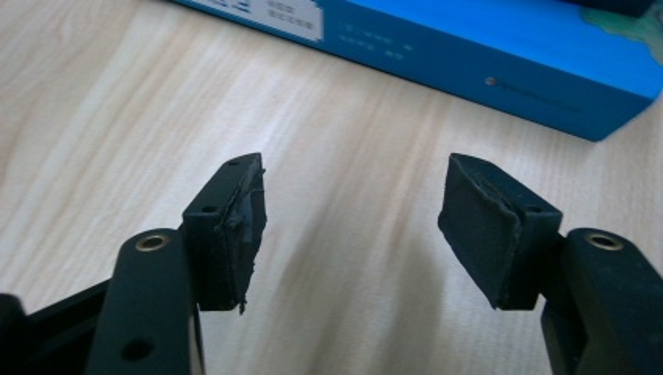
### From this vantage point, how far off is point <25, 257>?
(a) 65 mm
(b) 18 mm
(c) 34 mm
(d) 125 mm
d

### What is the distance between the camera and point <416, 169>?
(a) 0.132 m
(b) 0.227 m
a

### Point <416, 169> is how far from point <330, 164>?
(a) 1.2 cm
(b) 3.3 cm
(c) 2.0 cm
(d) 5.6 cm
b

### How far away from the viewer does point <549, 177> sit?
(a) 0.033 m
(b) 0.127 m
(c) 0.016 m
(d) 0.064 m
b

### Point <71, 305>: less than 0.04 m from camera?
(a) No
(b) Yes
a

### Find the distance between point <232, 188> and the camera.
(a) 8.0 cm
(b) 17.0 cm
a

